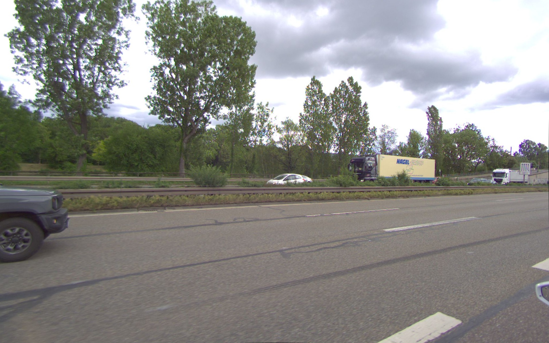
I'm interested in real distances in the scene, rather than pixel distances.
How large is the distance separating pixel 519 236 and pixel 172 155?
140 ft

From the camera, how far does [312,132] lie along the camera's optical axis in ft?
161

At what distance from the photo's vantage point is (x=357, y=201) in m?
15.8

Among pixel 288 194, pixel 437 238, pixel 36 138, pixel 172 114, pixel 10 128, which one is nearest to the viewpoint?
pixel 437 238

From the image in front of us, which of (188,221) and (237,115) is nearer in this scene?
(188,221)

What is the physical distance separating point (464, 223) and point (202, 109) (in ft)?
97.9

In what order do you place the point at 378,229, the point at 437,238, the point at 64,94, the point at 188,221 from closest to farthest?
the point at 437,238 → the point at 378,229 → the point at 188,221 → the point at 64,94

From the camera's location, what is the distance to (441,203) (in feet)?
51.0

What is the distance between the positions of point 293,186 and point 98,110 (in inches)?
971

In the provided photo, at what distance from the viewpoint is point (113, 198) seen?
33.6 ft

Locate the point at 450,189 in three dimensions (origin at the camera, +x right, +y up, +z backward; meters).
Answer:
(15.39, -1.33, -24.86)

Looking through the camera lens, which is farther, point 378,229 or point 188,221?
point 188,221

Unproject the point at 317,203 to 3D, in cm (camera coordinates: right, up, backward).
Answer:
(203, -143, -1380)

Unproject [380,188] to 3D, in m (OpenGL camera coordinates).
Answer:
(7.37, -1.04, -20.00)

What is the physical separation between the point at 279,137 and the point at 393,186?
94.6 ft

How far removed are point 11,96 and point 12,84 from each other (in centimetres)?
258

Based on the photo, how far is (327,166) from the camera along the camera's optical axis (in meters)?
62.9

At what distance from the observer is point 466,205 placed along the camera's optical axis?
14.2 meters

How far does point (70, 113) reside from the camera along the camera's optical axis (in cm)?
2854

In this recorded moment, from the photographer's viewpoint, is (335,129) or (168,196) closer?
(168,196)

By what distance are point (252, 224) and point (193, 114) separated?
92.3 feet

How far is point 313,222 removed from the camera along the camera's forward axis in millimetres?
8397

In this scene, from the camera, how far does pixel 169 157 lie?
3802 centimetres
